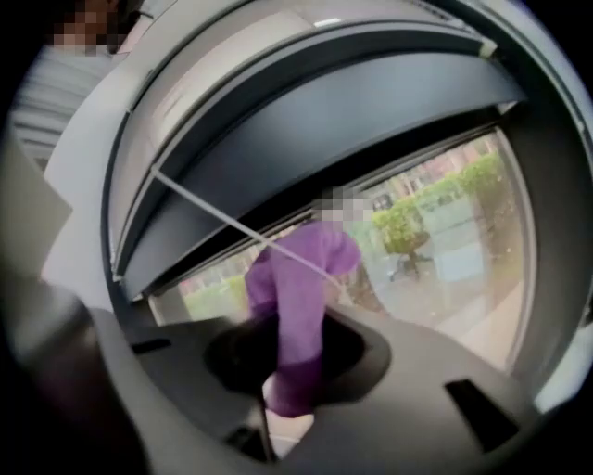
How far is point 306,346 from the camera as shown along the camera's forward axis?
0.247ft

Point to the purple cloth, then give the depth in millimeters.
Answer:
(299,297), 87 millimeters

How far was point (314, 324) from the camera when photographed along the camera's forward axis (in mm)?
81

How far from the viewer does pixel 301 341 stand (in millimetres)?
77

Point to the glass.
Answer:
[446, 231]
